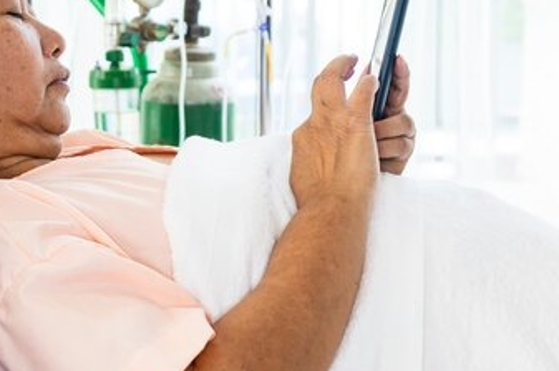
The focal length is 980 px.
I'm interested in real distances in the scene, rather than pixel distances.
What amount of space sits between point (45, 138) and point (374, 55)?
16.3 inches

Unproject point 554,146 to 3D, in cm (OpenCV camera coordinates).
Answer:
(71, -10, 262)

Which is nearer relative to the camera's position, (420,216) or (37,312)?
(37,312)

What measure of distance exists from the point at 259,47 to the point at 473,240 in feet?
3.39

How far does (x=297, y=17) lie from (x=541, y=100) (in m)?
0.67

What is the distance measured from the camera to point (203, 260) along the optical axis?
97cm

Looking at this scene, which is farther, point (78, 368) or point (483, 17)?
point (483, 17)

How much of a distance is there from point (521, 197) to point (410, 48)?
49cm

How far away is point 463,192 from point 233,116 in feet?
4.73

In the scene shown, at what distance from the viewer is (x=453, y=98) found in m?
2.63

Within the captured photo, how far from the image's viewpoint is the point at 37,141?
3.92 ft

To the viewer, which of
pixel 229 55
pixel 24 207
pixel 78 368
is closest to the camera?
pixel 78 368

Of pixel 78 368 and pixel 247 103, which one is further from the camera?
pixel 247 103

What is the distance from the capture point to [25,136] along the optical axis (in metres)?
1.18

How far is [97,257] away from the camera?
87cm

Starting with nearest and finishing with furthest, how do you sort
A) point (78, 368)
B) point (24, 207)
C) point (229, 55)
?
point (78, 368) → point (24, 207) → point (229, 55)

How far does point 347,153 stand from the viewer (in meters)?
1.06

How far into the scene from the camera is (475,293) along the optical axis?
0.93 meters

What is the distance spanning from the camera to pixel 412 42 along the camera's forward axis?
8.52 feet

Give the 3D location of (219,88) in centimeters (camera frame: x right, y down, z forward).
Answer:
(-12, -20, 197)

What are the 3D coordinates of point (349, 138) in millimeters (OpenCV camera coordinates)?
(75, -51, 1075)

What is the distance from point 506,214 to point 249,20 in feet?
5.57

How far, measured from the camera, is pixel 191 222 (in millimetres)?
1002
